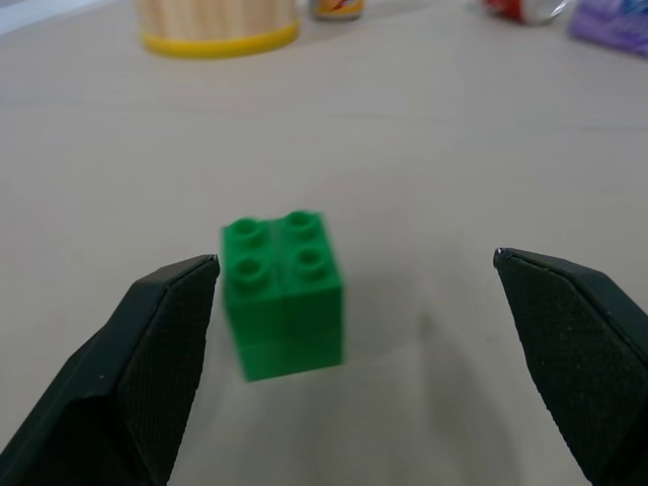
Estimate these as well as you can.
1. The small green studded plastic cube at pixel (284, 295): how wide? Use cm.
About 3.1 cm
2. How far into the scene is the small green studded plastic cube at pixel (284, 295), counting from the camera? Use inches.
About 4.2 in
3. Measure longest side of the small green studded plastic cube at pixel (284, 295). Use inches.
About 1.9 in
